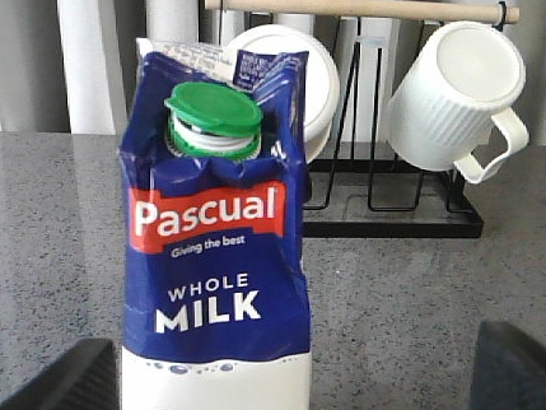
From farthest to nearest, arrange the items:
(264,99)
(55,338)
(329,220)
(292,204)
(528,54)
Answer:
(528,54) > (329,220) > (55,338) > (264,99) > (292,204)

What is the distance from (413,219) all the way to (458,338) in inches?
5.89

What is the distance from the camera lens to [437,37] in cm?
43.4

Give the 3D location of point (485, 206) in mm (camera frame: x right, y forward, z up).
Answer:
(194, 560, -2)

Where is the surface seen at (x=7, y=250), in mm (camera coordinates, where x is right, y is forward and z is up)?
(-194, 471, -33)

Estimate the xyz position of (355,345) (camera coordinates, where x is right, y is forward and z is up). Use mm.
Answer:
(52, 388, -88)

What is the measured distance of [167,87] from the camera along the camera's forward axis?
21.5 cm

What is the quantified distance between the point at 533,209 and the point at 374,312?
0.766ft

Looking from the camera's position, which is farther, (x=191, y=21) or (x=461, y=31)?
(x=191, y=21)

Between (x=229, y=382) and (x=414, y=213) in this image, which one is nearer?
(x=229, y=382)

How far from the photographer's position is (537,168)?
64.3cm

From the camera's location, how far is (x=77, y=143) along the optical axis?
25.44 inches

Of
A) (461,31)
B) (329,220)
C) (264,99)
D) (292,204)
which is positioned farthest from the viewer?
(329,220)

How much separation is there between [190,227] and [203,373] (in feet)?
0.180

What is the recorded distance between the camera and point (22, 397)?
8.6cm

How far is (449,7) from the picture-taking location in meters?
0.475

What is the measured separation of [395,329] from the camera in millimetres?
404

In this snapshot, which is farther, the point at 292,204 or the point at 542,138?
the point at 542,138

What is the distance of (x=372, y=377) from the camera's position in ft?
1.192

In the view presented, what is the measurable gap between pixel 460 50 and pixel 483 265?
16.3 cm

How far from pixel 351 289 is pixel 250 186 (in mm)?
255

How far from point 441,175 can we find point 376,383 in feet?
0.952

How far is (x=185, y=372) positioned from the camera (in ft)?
0.714
